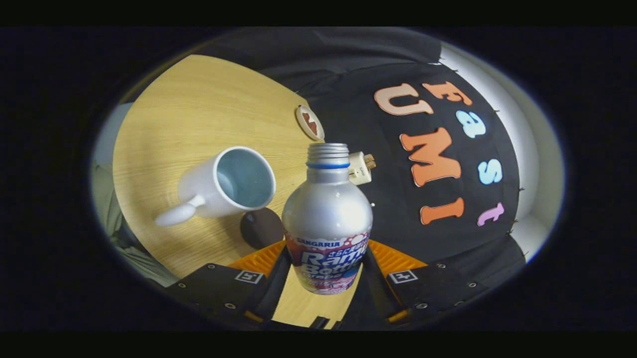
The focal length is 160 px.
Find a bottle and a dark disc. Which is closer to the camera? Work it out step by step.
Bottle: at (327, 219), depth: about 9.2 cm
Dark disc: at (261, 227), depth: about 26.0 cm
Compare the depths: 9.2 < 26.0
Closer: bottle
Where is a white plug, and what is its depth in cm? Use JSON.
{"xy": [361, 168], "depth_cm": 61.6}
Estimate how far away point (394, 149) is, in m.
0.813
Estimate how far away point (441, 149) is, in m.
0.713
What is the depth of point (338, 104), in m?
0.906
